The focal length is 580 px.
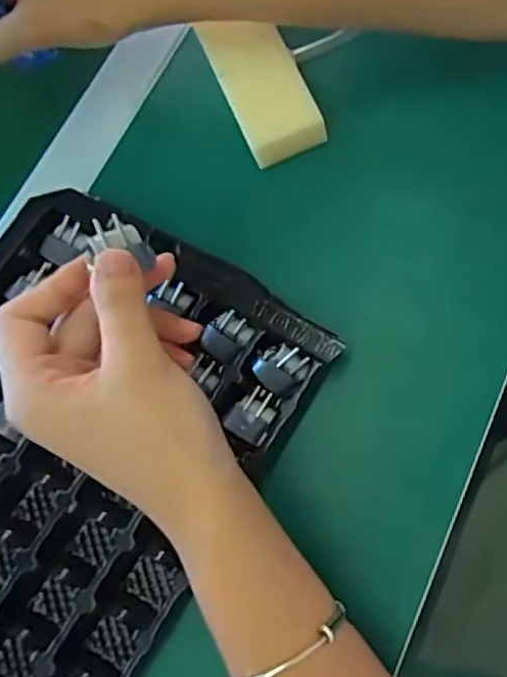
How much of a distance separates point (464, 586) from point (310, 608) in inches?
8.53

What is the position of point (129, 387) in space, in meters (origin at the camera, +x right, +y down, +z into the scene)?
(-0.045, 0.018, 0.259)

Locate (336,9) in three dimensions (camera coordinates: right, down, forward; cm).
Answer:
(5.2, -19.8, 33.2)

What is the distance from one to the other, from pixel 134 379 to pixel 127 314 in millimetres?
28

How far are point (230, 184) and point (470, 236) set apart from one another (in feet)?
0.536

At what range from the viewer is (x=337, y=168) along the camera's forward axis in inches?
15.00

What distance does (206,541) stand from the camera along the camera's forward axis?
0.875 feet

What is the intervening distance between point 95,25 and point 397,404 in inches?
11.41

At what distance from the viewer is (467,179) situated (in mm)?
350

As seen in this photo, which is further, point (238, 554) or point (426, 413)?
point (426, 413)

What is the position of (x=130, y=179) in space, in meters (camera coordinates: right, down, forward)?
(-0.075, -0.108, 0.411)

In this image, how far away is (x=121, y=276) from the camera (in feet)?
0.875

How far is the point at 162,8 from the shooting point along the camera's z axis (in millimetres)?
355

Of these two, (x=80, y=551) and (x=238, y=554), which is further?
(x=80, y=551)

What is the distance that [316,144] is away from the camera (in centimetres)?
38.2

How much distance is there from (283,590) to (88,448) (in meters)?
0.104

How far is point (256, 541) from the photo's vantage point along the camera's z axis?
0.273m

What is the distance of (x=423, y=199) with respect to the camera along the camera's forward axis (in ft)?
1.187

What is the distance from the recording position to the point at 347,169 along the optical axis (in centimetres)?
37.9
